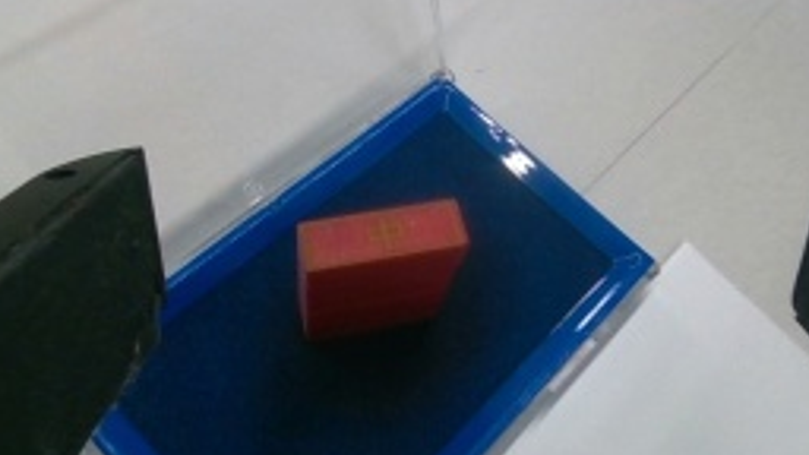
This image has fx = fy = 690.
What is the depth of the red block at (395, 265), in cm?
13.7
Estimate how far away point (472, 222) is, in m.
0.186
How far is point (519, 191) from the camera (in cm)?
19.3
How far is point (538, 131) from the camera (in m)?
0.222
